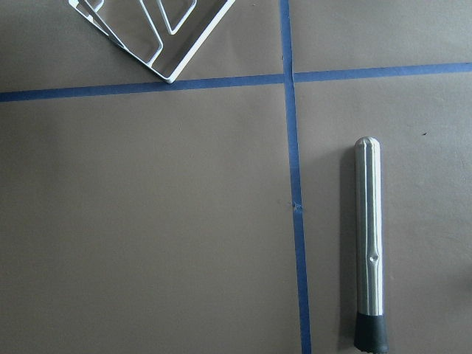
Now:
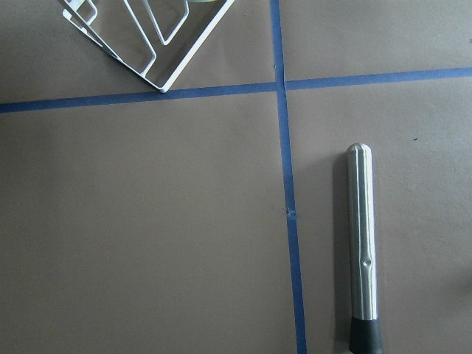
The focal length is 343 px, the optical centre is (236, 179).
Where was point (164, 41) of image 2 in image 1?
[172, 31]
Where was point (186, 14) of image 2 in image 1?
[194, 3]
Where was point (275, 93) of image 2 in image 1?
[283, 85]
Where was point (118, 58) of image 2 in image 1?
[124, 47]
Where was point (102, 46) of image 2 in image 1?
[109, 34]
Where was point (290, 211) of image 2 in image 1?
[296, 205]
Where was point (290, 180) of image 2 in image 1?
[297, 173]
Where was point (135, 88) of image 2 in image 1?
[141, 78]
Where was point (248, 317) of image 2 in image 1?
[253, 311]
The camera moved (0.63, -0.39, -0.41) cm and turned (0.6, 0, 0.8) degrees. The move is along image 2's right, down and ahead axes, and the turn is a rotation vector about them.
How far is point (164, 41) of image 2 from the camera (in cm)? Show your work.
In image 1: (172, 31)
Lens distortion: small
With the camera's turn undone = (172, 31) rotated by (-0.6, 0, -0.8) degrees = (170, 36)
Parallax in x = 170 - 164 = 6 px, too small to triangulate
Estimated depth: about 35.4 cm
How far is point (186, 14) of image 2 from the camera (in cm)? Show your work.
In image 1: (194, 3)
Lens distortion: small
With the camera's turn undone = (194, 3) rotated by (-0.6, 0, -0.8) degrees = (192, 8)
Parallax in x = 192 - 186 = 6 px, too small to triangulate
Estimated depth: about 36.0 cm
